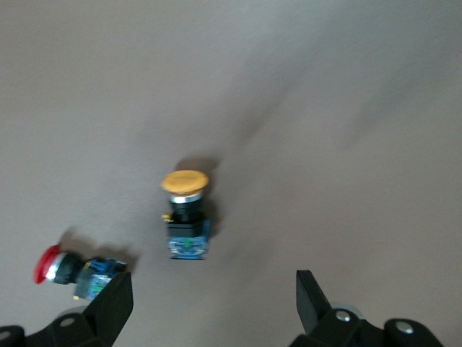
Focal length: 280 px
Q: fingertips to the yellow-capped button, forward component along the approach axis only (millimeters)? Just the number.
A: 77
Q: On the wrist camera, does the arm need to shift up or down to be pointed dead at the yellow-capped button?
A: up
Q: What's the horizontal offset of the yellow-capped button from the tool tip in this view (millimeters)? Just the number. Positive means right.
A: -29
